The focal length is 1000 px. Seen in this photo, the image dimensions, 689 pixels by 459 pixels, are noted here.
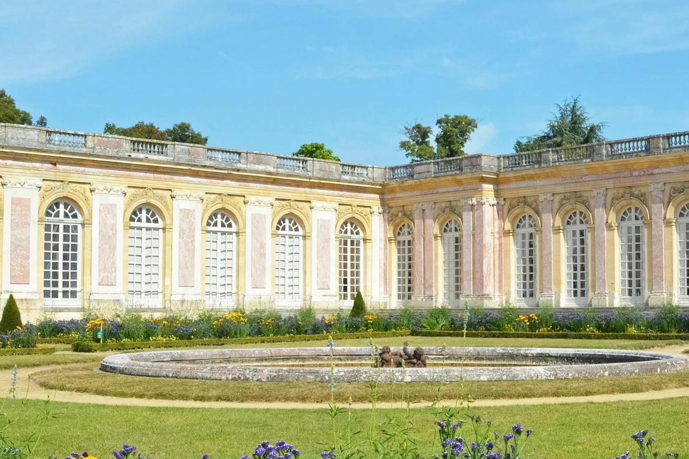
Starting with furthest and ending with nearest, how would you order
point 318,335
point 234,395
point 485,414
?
1. point 318,335
2. point 234,395
3. point 485,414

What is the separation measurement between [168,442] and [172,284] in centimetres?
2484

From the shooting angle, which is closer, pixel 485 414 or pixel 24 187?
pixel 485 414

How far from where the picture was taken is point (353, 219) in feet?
129

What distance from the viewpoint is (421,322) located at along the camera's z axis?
32610mm

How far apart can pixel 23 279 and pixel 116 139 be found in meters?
5.58

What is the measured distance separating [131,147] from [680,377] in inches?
925

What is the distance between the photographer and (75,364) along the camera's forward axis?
66.4ft

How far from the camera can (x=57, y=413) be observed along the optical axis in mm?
11816

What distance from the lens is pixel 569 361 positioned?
18.9 metres

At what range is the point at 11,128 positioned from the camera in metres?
31.9

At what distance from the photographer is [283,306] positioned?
3658cm

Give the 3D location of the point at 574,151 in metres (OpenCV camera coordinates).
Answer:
(8.11, -2.74, 34.79)

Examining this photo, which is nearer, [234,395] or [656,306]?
[234,395]

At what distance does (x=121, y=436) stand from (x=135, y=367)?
6946mm

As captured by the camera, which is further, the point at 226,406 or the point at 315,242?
the point at 315,242

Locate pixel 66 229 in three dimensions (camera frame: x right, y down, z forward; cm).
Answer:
(-890, 4, 3262)

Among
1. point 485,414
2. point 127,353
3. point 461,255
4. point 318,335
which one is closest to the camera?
point 485,414

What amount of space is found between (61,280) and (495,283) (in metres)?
14.9

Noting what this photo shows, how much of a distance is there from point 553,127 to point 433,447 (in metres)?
50.0

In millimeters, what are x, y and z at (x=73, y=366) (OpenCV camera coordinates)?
(-5179, 2650, 19367)

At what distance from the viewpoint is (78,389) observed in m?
15.0

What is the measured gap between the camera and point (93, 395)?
573 inches
